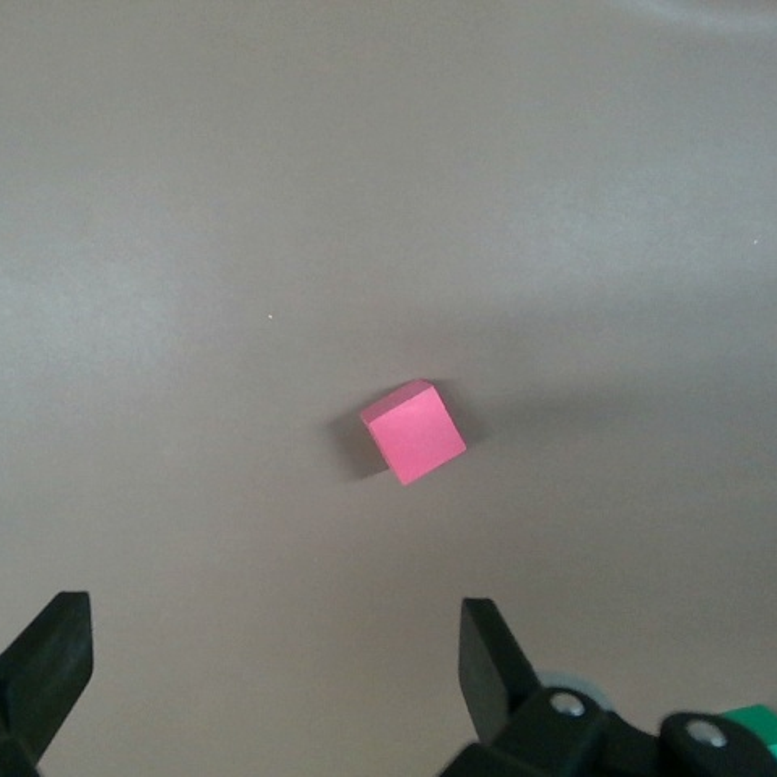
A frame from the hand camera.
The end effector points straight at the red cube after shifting 3.4 inches right and 0.1 inches up.
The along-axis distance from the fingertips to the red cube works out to 13.2 inches.
